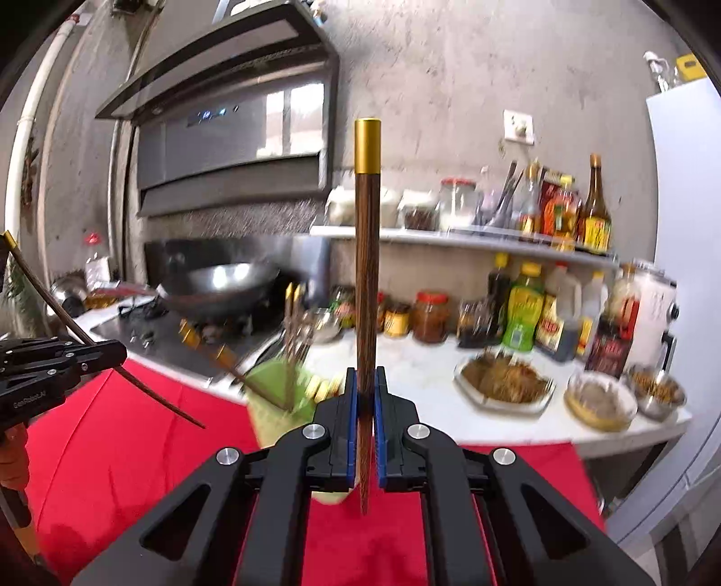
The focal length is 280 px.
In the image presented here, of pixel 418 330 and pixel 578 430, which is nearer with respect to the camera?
pixel 578 430

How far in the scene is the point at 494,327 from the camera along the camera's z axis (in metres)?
0.682

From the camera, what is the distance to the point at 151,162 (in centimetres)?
74.8

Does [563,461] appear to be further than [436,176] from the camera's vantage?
No

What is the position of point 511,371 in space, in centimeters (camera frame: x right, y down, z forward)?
(30.9, 13.2, 51.4)

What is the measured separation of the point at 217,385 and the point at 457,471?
548 millimetres

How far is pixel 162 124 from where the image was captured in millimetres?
681

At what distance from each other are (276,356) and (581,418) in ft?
2.205

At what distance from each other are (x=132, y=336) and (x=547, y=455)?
104.3 cm

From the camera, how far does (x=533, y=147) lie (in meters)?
0.556

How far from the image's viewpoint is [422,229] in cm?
61.2

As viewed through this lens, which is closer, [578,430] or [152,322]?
[578,430]

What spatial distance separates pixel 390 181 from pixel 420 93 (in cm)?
28.3

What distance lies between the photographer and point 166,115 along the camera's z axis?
66.3 centimetres

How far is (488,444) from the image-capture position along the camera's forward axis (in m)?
0.370

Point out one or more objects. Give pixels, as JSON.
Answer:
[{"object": "green cup", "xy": [280, 406]}]

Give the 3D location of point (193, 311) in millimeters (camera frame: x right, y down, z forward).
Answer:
(-392, 6, 553)

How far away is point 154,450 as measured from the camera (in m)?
0.297
